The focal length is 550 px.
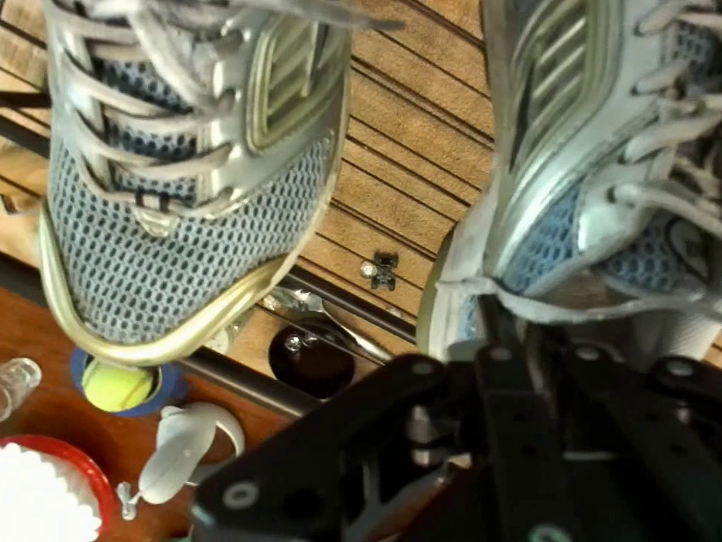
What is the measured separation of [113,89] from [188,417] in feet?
1.628

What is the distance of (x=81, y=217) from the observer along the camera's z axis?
20.0 centimetres

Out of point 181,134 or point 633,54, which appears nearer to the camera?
point 633,54

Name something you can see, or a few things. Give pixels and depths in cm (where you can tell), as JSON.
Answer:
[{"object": "loose lace", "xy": [570, 312]}, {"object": "tennis ball", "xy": [117, 385], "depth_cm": 56.4}]

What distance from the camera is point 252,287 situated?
0.217 meters

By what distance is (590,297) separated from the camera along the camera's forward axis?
13.9 cm

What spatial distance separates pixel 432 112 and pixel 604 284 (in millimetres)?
403

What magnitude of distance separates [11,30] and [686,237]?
59.2cm

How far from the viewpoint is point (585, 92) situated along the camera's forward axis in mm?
138

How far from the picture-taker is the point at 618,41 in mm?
134

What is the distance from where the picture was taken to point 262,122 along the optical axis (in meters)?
0.176

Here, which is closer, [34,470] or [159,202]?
[159,202]

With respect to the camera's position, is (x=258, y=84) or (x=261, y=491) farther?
(x=258, y=84)

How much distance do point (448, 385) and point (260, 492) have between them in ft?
0.161

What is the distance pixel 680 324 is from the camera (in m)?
0.134

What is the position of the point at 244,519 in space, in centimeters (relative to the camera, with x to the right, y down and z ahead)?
(-1.7, 3.6, 8.2)

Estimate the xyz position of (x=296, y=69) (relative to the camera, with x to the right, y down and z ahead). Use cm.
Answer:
(-2.0, -6.2, 17.4)

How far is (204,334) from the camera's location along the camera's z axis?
0.217 m
